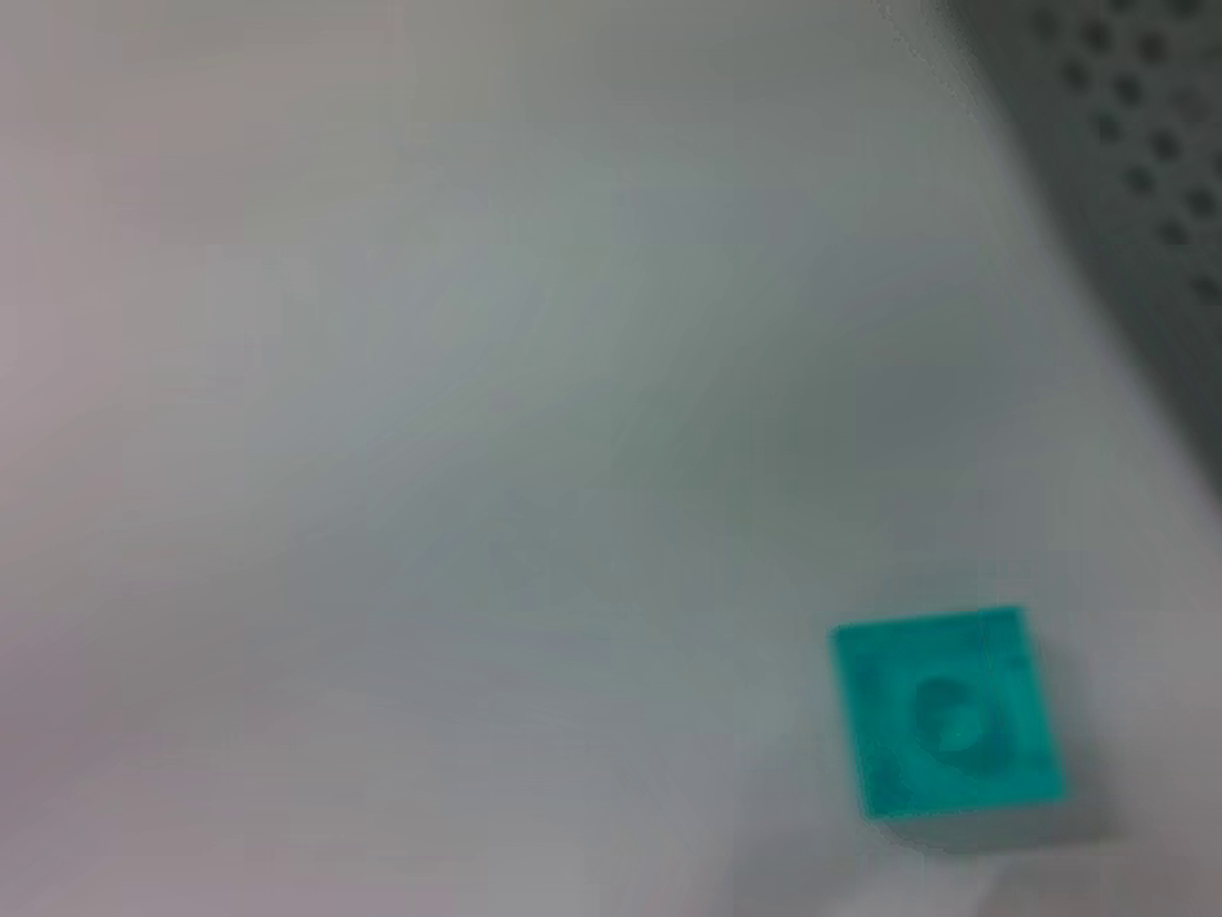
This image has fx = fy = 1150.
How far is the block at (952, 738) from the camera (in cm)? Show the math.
Real size ≈ 3.3 cm
Edge pixels: (929, 618), (967, 811)
Size in pixels = sqrt((967 - 929)^2 + (811 - 618)^2) = 197 px
Distance = focal length * real size / size in pixels = 1150 * 3.3 / 197 = 19.3 cm
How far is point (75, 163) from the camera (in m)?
0.243
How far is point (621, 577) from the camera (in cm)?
21.4
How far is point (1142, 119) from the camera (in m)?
0.171
